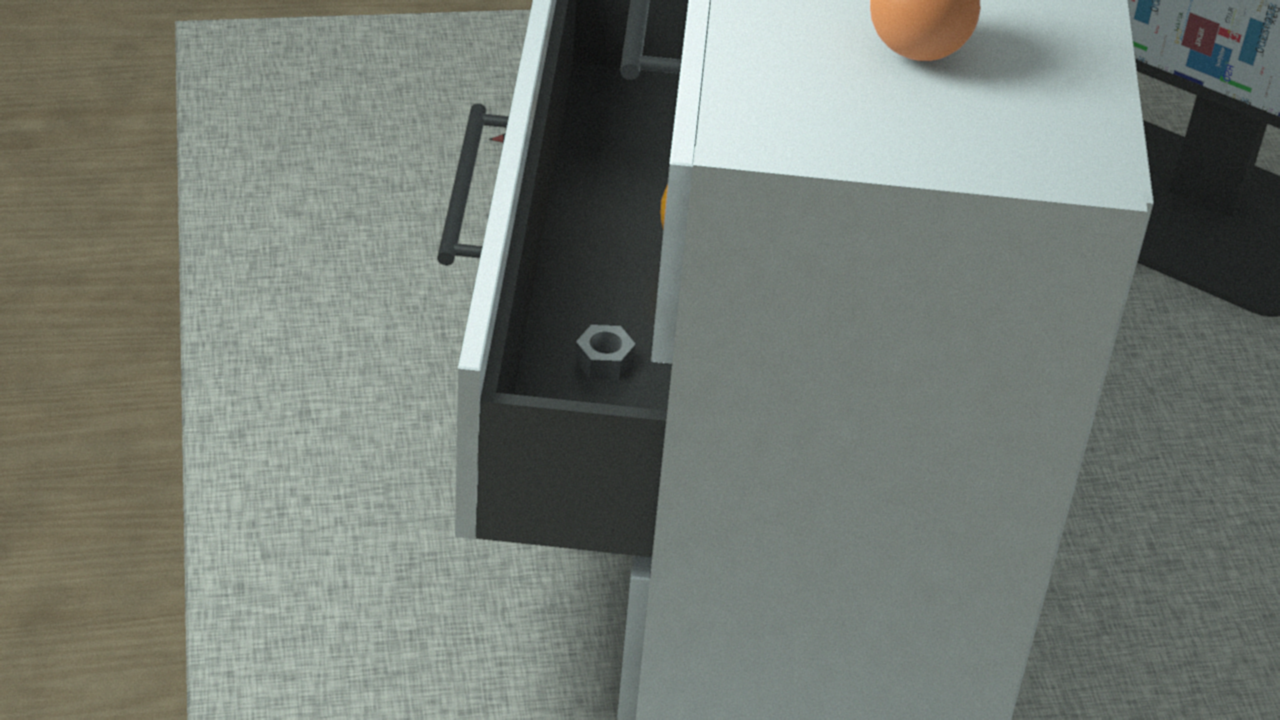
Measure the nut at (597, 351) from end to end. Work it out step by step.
Physical size ~ 3.6 cm
Endpoints: (576, 350), (633, 354)
Size in pixels = sqrt((633 - 576)**2 + (354 - 350)**2) = 57 px
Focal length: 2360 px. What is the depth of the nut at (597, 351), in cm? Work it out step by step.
Distance from the camera = focal length * physical size / size in pixels = 2360 * 3.6 / 57 = 149.1 cm
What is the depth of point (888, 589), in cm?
134.1
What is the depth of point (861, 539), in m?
1.32
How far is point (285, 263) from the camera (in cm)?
180.3
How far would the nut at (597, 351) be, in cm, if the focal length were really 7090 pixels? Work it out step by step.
Distance from the camera = focal length * physical size / size in pixels = 7090 * 3.6 / 57 = 447.8 cm
